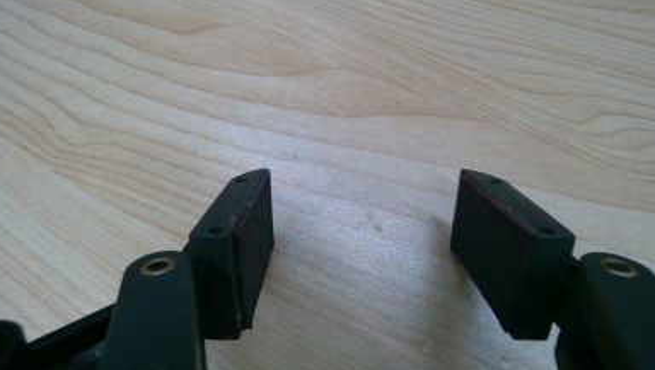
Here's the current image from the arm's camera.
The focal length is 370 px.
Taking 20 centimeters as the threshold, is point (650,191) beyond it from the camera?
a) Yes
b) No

b) No

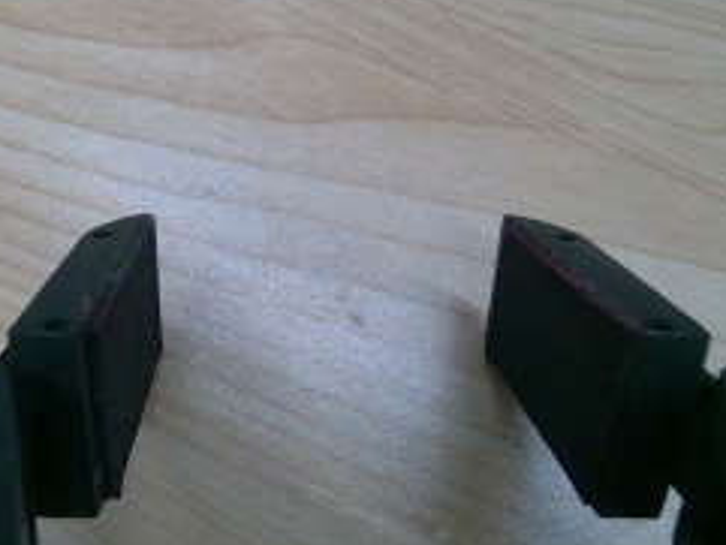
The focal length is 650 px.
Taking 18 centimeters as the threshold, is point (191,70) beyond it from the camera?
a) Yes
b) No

b) No

